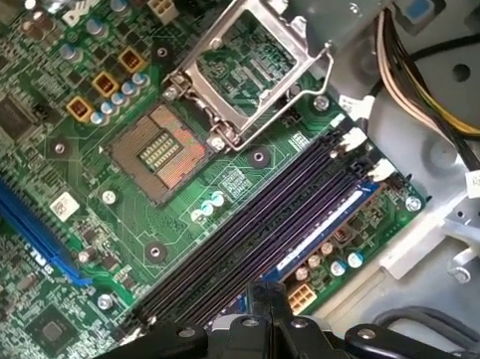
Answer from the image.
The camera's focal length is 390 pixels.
(1) Starting from the middle of the photo, should the arm slide left or right to avoid the square processor socket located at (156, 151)?
Solution: right
(2) Is the claim 'the square processor socket is not on the left side of the photo' correct?
Solution: no
(3) If a marble started at the green motherboard located at (128, 208) and rolled straight toward the right edge of the photo, would it cross the photo's centre line?
Solution: yes
